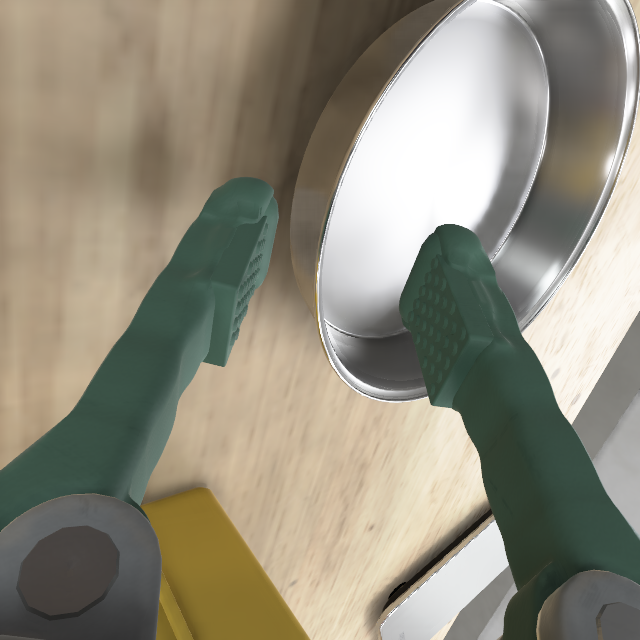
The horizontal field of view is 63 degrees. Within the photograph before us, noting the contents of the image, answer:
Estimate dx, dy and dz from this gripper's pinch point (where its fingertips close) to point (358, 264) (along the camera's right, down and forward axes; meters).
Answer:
(0.008, -0.004, 0.057)

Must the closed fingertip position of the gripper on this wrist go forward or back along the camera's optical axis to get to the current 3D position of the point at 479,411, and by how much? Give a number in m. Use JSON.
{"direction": "back", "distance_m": 0.032}

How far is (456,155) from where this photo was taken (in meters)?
0.193

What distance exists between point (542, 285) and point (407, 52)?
0.145 meters

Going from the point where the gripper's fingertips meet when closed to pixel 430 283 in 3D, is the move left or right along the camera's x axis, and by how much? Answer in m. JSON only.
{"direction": "right", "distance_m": 0.021}

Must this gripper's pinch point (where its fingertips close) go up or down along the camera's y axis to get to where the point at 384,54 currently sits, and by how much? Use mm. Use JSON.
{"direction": "up", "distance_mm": 53}

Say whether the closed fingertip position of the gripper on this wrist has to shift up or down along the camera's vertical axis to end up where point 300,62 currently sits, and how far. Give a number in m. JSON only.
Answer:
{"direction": "up", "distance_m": 0.058}

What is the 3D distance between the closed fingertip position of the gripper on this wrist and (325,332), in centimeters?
3.1

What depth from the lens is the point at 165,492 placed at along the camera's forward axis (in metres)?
0.212

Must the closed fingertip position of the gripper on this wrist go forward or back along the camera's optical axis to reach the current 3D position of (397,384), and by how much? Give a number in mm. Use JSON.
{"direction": "forward", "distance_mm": 69}

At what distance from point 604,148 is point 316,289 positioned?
0.473 ft

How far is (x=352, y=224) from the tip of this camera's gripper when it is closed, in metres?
0.048

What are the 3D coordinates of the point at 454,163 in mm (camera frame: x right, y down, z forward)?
(50, -59, 194)

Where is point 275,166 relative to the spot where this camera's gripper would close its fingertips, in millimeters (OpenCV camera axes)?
(-20, -32, 29)

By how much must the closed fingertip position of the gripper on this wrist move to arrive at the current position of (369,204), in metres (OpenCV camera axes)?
(0.011, -0.023, 0.045)

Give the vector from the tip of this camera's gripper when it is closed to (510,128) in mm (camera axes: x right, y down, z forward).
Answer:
(69, -58, 68)

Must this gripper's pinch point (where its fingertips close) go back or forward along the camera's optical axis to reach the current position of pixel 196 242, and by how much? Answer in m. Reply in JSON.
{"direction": "back", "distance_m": 0.028}

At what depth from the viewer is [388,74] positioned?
0.420ft

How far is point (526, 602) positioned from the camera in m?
0.072

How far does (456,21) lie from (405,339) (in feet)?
0.399
